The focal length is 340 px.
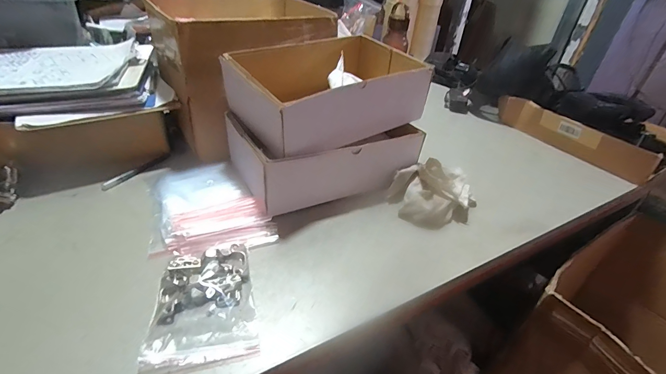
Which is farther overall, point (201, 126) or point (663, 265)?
point (663, 265)

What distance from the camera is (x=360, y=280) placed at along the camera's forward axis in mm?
466

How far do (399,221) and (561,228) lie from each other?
0.28 metres

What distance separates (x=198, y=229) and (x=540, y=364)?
2.200 ft

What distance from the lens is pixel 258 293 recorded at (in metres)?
0.42

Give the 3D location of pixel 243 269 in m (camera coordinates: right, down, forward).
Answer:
(-0.117, 0.108, 0.445)

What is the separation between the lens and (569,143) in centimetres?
78.8

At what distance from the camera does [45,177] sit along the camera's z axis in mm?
589

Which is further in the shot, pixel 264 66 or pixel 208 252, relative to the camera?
pixel 264 66

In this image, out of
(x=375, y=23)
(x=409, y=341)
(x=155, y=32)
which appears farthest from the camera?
(x=375, y=23)

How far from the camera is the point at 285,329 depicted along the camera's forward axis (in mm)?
391

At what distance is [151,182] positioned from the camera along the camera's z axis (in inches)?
23.12

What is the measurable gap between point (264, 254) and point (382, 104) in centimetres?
30.5

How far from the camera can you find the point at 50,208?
0.52 metres

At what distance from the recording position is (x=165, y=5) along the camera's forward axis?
68.3 cm

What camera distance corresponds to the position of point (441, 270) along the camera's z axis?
493mm

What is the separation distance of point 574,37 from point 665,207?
4.311ft

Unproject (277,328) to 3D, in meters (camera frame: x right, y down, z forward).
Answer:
(-0.064, 0.164, 0.391)

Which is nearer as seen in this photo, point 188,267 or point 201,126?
point 188,267

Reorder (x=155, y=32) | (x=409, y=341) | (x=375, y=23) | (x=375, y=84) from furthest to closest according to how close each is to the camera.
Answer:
(x=375, y=23) → (x=409, y=341) → (x=155, y=32) → (x=375, y=84)

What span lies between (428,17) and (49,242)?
1254 mm

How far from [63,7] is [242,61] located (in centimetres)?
41.5

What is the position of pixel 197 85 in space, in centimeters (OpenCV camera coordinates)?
(-22.3, -16.7, 58.0)
